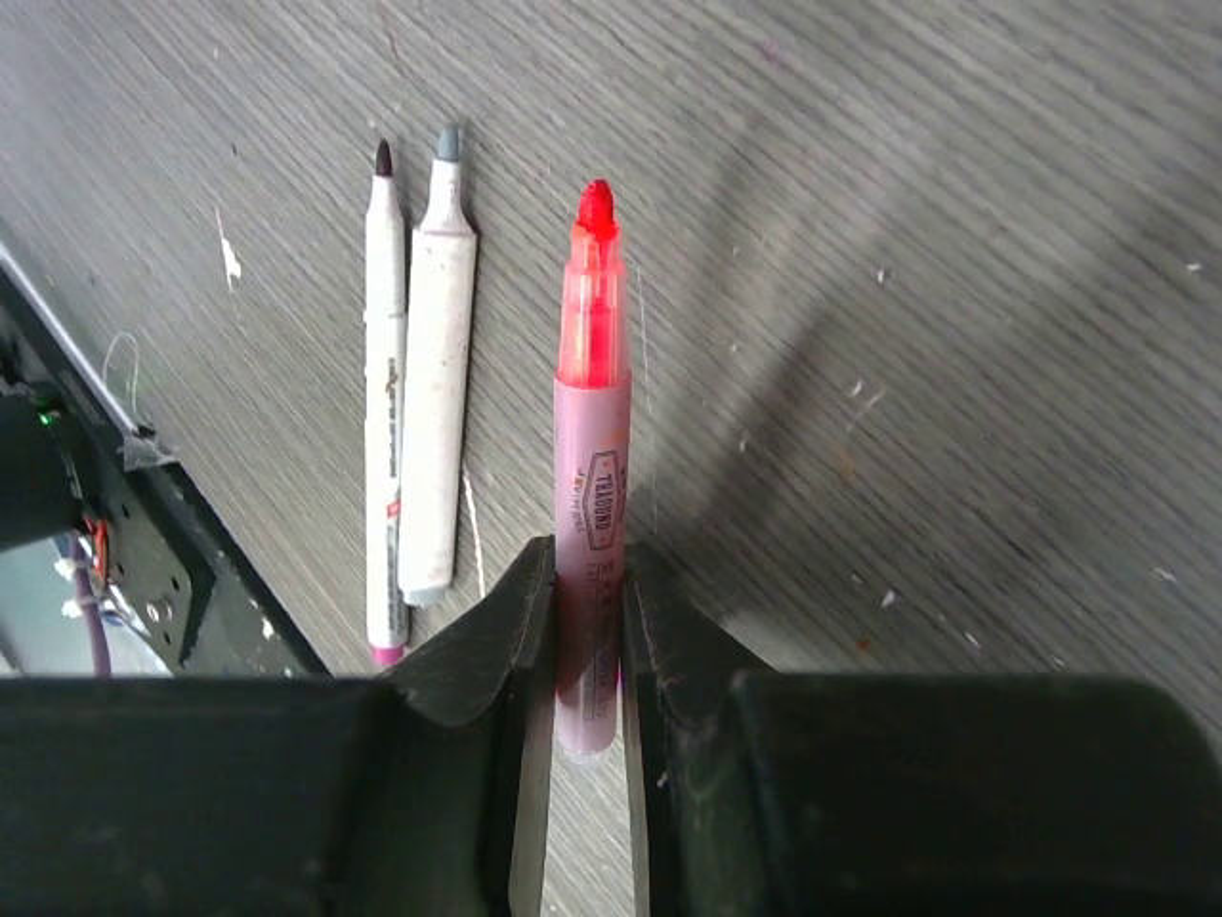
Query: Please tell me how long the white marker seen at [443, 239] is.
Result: 11 centimeters.
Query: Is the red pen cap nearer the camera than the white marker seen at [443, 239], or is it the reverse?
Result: The red pen cap.
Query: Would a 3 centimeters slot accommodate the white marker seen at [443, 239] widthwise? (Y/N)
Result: Y.
